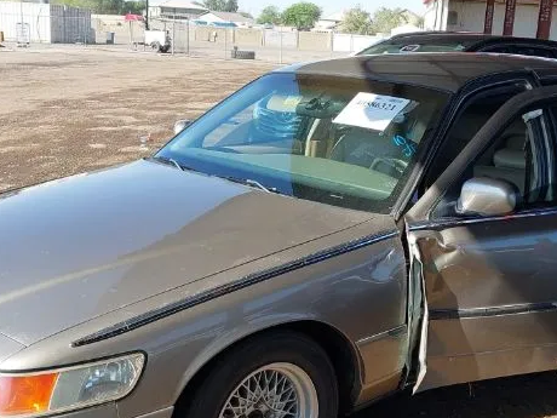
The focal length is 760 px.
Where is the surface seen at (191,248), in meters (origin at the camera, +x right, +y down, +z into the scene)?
(-0.32, 0.15, 2.82)

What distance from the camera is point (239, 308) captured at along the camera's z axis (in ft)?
8.44

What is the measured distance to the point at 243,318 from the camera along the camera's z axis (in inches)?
101

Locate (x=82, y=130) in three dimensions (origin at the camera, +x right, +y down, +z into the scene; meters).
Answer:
(-3.12, -1.25, 12.40)

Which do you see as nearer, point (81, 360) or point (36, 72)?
point (81, 360)

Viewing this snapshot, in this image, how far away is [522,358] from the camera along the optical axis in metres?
3.48

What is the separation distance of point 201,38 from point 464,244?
61.0m

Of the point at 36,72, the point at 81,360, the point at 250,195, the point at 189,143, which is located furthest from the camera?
the point at 36,72

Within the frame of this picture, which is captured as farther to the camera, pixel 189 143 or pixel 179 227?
pixel 189 143

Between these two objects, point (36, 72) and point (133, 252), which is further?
point (36, 72)

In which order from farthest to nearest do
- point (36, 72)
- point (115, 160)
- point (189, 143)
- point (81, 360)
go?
1. point (36, 72)
2. point (115, 160)
3. point (189, 143)
4. point (81, 360)

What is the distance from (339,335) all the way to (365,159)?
3.11ft

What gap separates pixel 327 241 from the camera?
114 inches

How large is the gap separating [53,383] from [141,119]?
1214cm

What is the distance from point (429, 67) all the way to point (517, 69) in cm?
44

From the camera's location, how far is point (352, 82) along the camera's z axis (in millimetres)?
3889

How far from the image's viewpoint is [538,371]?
3.61 m

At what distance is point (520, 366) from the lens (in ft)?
11.5

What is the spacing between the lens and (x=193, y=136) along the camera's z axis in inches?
165

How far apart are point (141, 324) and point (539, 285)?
1.91 meters

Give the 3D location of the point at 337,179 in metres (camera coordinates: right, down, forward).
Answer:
(0.26, -0.13, 3.42)

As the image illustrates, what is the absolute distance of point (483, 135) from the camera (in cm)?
338

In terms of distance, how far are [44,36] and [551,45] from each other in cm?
5032
